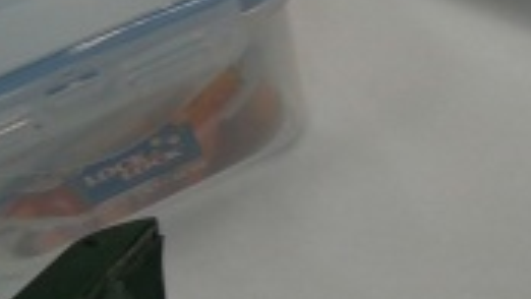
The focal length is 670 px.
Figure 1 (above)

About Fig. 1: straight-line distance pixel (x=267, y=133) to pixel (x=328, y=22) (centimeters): 6.4
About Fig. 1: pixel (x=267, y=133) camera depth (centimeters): 21.0
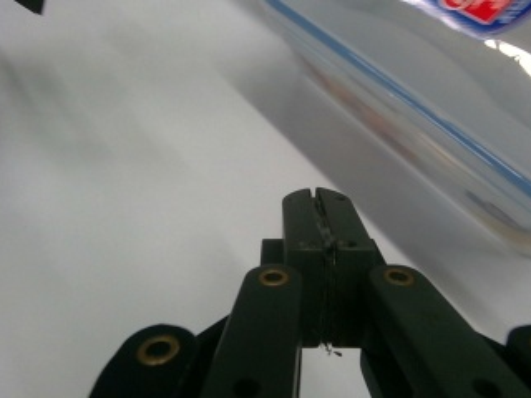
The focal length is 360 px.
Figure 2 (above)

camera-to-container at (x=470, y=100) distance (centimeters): 20.6
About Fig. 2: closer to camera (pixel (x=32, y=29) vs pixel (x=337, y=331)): pixel (x=337, y=331)
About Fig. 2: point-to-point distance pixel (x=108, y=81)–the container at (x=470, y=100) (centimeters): 23.1
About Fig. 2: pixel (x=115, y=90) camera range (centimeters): 24.3
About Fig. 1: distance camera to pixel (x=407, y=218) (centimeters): 19.4
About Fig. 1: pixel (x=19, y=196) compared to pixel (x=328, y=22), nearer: pixel (x=19, y=196)
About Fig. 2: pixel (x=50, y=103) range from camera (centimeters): 24.0
